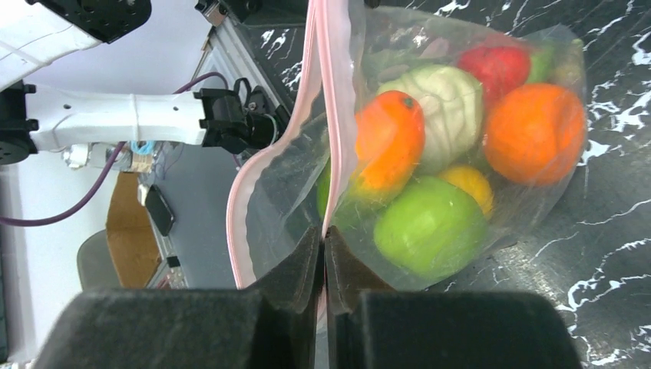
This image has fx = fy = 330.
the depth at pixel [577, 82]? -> 30.8 centimetres
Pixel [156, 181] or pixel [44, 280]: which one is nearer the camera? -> Pixel [156, 181]
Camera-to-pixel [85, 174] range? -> 226.5 centimetres
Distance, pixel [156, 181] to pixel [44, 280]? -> 134.2 centimetres
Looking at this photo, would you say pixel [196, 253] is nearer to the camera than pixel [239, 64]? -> No
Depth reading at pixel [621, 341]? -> 29.2 centimetres
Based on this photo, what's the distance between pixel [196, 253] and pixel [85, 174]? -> 201.7 centimetres
